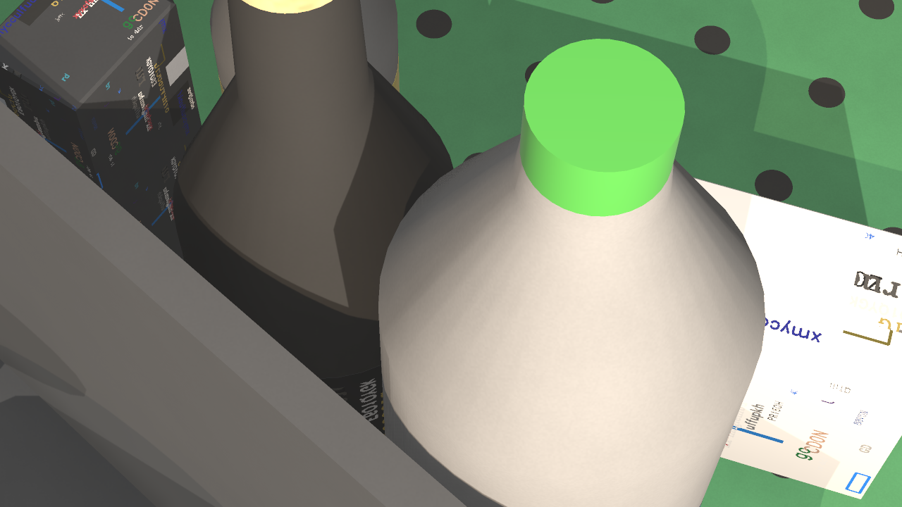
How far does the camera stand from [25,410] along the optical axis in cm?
61.2

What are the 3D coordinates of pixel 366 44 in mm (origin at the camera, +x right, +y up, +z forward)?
(-26, 65, 518)

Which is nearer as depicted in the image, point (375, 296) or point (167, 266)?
point (167, 266)

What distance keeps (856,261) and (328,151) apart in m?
0.234

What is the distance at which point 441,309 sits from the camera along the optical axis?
353 mm

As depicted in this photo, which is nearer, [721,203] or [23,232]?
[23,232]

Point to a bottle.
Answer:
[571,303]

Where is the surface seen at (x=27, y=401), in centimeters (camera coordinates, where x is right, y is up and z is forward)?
(-15.6, -5.4, 61.4)

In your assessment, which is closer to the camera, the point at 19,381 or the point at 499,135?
the point at 19,381

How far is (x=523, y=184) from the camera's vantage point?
324 mm

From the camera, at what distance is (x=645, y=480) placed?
0.365 metres

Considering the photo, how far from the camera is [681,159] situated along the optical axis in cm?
67.3

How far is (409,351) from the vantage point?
0.364m

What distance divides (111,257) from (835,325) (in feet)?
0.847

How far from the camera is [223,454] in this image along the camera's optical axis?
1.485ft

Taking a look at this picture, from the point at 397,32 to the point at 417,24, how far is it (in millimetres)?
169

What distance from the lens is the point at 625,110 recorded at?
310mm

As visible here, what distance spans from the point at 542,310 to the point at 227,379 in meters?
0.093
